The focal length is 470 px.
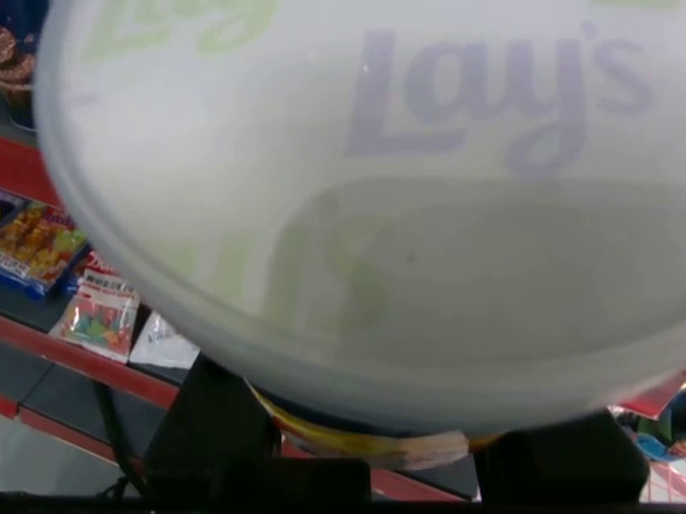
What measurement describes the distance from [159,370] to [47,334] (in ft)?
0.593

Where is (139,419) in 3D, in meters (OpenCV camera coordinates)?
(-0.442, 0.352, 0.993)

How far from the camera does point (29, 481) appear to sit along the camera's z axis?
972mm

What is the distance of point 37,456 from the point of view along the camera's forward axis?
0.994 meters

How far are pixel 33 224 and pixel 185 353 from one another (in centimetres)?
35.4

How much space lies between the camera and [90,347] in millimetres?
666

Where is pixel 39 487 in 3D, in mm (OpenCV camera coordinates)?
(-658, 500, 983)

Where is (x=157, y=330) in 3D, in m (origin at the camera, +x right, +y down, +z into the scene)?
(-0.271, 0.108, 0.672)

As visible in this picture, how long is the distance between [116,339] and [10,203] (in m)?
0.353

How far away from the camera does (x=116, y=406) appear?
3.294ft

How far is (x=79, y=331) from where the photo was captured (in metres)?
0.673

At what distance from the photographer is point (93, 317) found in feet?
2.229

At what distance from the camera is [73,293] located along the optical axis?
71.0cm

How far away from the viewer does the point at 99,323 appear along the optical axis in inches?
26.61

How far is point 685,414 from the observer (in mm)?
477
